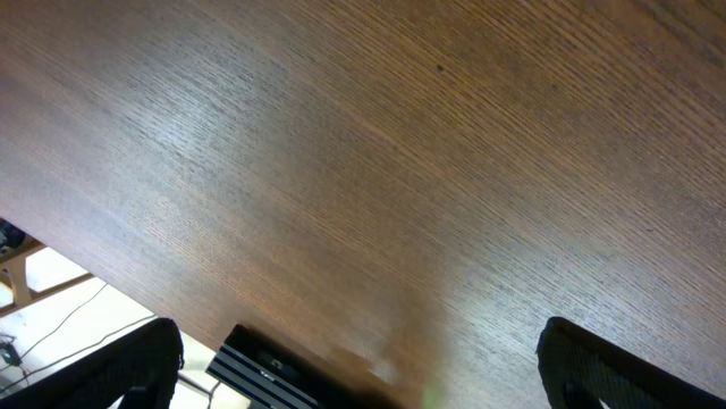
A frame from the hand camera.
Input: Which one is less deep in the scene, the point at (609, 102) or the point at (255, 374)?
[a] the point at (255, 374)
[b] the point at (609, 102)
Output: [b]
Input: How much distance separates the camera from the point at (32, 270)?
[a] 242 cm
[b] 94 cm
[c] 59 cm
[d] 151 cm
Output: [d]
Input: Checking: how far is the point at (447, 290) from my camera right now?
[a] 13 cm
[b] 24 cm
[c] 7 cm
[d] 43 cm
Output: [b]
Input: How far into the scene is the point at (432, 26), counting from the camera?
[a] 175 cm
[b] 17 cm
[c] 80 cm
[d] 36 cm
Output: [b]
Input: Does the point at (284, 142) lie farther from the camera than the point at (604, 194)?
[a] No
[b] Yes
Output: [b]
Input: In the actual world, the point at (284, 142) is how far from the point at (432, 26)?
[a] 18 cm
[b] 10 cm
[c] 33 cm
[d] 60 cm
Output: [b]
